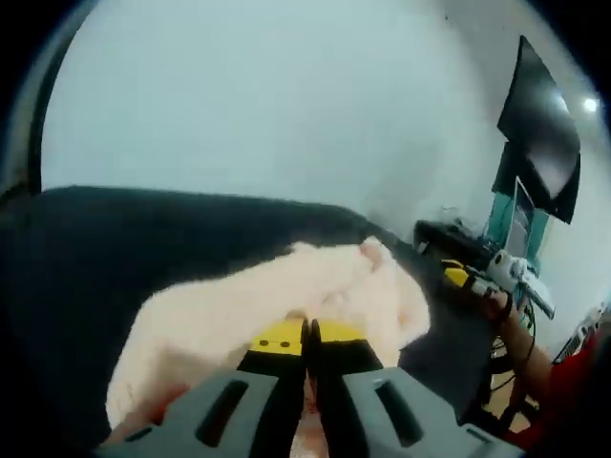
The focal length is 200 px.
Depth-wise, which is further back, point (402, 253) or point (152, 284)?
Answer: Point (402, 253)
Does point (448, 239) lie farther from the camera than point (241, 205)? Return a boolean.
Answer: True
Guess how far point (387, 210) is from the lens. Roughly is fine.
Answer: Approximately 1013 millimeters
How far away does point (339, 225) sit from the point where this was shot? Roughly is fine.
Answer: Approximately 574 millimeters
